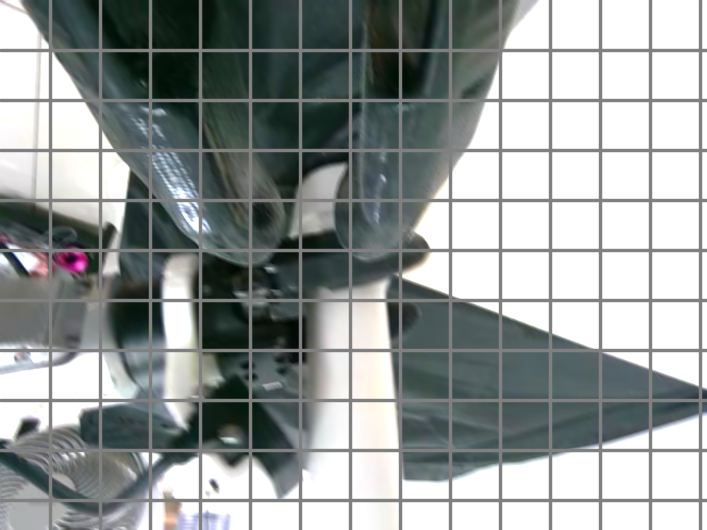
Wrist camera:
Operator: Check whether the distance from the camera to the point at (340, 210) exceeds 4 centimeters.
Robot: yes
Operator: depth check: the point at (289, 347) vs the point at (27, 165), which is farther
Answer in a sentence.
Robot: Of the point at (289, 347) and the point at (27, 165), the one with the larger depth is the point at (27, 165).
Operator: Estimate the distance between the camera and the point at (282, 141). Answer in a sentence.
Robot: The z-distance from the camera to the point at (282, 141) is 23.6 centimeters.
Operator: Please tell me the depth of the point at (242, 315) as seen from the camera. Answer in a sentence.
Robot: The camera sees the point at (242, 315) at a depth of 18.7 centimeters.
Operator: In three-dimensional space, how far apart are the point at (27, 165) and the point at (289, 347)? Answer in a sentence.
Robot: Between the point at (27, 165) and the point at (289, 347), the distance is 111.0 centimeters.
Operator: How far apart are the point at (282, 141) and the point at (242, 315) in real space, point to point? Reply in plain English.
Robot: Straight-line distance, the point at (282, 141) to the point at (242, 315): 9.9 centimeters.
